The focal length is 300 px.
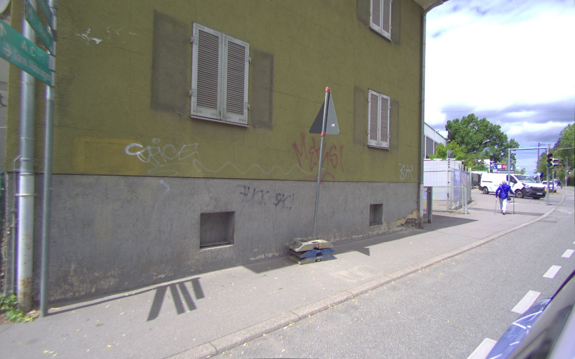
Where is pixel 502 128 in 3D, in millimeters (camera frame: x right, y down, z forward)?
(52423, -11088, 71327)

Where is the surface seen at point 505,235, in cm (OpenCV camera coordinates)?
(609, 157, 816)

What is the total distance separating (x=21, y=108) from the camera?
3071mm

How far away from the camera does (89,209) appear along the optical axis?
3483mm

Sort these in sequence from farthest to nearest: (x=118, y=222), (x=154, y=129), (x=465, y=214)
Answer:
(x=465, y=214) → (x=154, y=129) → (x=118, y=222)

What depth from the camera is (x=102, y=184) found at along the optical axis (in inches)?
141

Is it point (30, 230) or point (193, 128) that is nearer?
point (30, 230)

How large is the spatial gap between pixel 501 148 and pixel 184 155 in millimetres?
81951

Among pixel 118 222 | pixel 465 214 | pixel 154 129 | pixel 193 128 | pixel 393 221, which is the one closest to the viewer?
pixel 118 222

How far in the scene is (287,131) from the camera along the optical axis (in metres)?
5.45

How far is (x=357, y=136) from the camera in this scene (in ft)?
22.4

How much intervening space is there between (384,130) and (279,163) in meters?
3.56

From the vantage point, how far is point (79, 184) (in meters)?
3.40

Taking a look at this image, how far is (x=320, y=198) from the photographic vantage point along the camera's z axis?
603cm

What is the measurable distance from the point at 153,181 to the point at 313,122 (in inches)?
124

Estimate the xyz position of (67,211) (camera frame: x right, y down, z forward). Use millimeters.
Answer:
(-2419, 381, 3334)

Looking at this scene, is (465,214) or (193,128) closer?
(193,128)

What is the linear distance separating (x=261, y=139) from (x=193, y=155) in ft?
4.13

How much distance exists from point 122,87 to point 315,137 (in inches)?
137

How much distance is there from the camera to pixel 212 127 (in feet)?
14.7

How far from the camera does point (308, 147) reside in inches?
228

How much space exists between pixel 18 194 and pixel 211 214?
237 centimetres

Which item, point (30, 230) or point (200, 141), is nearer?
point (30, 230)
